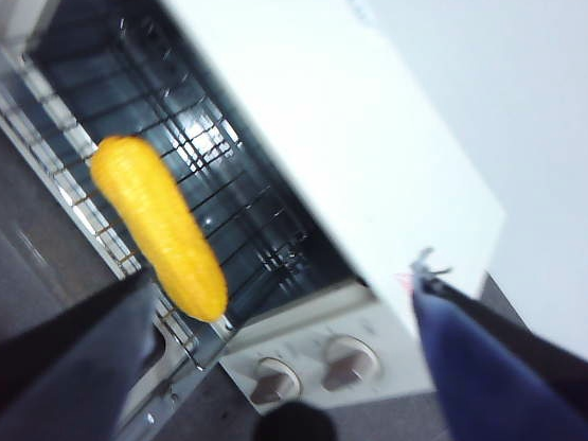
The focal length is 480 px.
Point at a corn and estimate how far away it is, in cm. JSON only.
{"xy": [158, 227], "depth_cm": 29.9}
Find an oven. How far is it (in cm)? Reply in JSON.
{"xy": [363, 103], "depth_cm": 33.3}
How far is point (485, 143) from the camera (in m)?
0.690
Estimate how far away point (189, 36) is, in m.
0.255
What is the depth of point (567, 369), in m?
0.081
